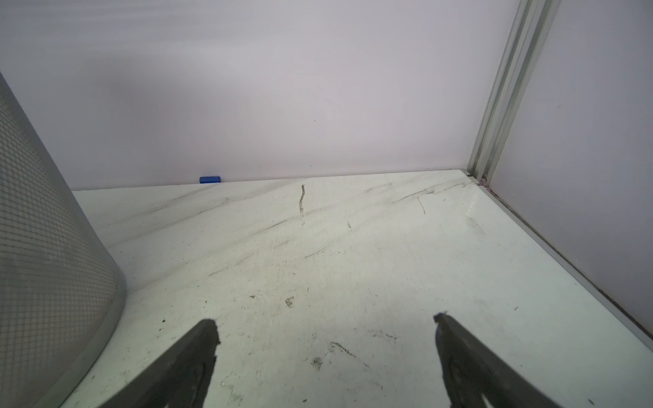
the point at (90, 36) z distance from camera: 31.7 cm
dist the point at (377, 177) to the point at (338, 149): 8.5 cm
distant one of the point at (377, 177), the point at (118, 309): The point at (377, 177)
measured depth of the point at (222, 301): 22.0 cm
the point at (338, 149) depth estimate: 41.6 cm
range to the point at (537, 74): 32.0 cm
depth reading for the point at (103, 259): 20.9 cm
